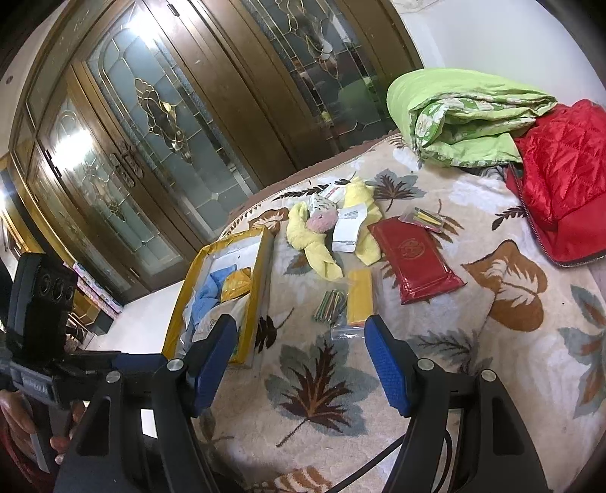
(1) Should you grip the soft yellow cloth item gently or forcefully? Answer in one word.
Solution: Gently
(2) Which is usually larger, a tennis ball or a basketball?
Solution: A basketball is usually larger than a tennis ball.
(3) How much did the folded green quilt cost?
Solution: I can't tell what the quilt cost from a photo.
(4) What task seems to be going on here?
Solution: It looks like a gripper is being used to pick up or sort small items on a leaf-patterned bed cover, perhaps into the yellow-edged box.
(5) At what distance from the camera does the folded green quilt at (462, 118) appear? I need it in cm. Tell me briefly.
Solution: The depth is 26.0 cm.
